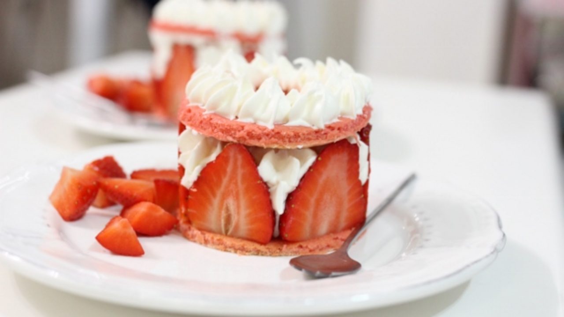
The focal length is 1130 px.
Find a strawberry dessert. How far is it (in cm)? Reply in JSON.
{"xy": [273, 154], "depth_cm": 48.5}
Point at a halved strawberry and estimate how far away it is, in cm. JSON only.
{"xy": [232, 197], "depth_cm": 48.4}
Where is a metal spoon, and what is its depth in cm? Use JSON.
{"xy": [342, 255], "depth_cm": 46.4}
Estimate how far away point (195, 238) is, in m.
0.498
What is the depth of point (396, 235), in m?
0.514
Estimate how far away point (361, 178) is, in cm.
51.0
